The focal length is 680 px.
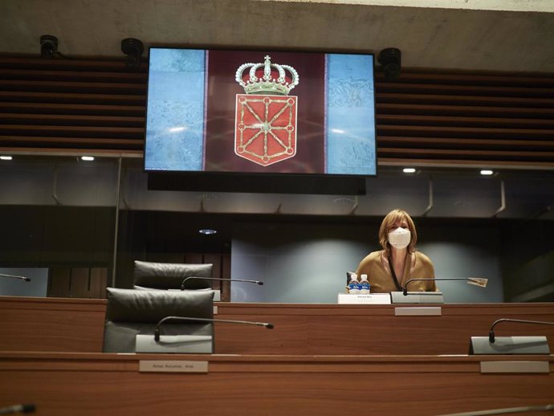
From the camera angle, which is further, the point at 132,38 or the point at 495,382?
the point at 132,38

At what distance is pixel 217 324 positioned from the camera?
385 cm

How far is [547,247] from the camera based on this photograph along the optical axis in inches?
219

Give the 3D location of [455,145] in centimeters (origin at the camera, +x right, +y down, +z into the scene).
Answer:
(164, -57, 627)

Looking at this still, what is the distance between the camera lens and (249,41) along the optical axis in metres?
6.00

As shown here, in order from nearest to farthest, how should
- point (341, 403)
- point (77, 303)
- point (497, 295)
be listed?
1. point (341, 403)
2. point (77, 303)
3. point (497, 295)

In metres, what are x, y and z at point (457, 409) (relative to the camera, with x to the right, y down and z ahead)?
(0.63, 0.70, 2.39)

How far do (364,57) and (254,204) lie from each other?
5.40ft

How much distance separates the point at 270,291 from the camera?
5602 millimetres

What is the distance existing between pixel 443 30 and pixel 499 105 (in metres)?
1.13

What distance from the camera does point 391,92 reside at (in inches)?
252

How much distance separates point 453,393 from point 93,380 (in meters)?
1.26

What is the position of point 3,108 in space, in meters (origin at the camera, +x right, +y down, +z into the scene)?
(-2.45, -0.89, 6.14)

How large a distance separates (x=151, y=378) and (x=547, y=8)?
178 inches

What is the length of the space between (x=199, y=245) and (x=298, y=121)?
1.49 metres

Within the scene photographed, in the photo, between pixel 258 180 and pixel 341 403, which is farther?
pixel 258 180

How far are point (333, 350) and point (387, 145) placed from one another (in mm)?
2893

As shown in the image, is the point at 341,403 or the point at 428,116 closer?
the point at 341,403

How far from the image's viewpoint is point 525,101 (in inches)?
252

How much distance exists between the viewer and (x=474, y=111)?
6344 millimetres

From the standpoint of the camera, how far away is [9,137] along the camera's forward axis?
6059mm

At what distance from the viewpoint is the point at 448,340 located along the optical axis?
12.6 feet

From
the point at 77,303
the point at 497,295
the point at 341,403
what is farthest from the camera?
the point at 497,295
